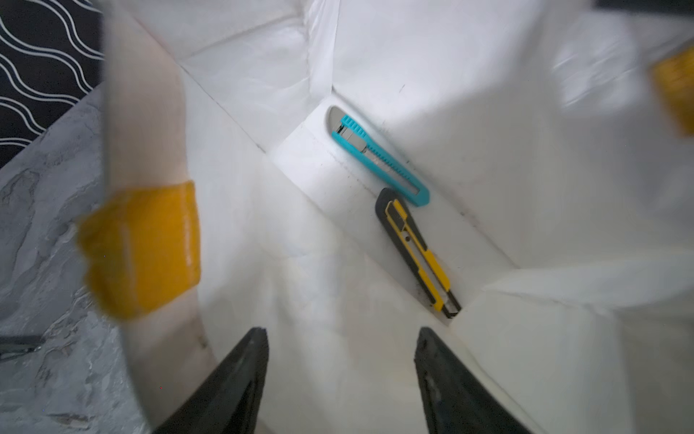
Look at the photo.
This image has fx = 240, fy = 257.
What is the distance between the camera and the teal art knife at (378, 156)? 29.8 centimeters
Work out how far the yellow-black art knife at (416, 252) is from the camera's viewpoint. 27.9 centimeters
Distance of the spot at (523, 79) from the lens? 16.8 centimeters
